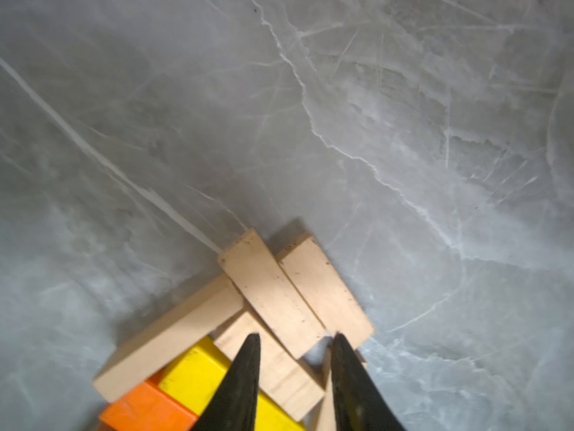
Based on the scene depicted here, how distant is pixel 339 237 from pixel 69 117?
6.25 inches

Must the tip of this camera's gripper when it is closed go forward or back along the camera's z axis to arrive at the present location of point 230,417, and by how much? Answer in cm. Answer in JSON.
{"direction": "back", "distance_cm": 3.6}

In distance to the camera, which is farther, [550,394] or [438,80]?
[550,394]

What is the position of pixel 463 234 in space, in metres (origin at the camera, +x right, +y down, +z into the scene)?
(0.132, 0.013, 0.177)

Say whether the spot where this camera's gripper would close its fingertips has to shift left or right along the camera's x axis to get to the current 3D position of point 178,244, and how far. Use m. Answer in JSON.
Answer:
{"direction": "left", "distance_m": 0.065}

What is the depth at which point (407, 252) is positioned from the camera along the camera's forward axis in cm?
16.9

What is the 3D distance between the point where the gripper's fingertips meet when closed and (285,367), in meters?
0.07

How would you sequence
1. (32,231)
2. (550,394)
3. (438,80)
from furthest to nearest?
(550,394)
(438,80)
(32,231)

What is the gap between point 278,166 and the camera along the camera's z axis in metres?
0.14

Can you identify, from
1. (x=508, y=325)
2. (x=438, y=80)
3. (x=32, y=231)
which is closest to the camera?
(x=32, y=231)

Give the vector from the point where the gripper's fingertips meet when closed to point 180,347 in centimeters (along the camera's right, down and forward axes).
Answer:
(-5.8, 1.5, 3.3)

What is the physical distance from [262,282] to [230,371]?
63mm

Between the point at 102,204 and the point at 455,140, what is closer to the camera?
the point at 102,204

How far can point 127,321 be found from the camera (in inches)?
5.52

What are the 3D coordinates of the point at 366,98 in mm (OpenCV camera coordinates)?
(51, -69, 150)

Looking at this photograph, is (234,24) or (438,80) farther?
(438,80)

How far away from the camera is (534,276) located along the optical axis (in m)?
0.20

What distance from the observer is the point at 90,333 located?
0.450 ft

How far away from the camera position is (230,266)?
0.438 feet

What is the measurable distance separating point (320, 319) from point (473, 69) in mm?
189

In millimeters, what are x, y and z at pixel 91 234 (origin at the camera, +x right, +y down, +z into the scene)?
(-103, 9, 131)

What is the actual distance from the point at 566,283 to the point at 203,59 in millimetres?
328

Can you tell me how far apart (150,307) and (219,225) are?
5.9 cm

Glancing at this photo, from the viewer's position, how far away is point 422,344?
182 millimetres

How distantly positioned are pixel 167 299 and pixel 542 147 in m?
0.29

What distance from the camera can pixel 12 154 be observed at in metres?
0.12

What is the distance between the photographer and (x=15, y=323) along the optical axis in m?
0.13
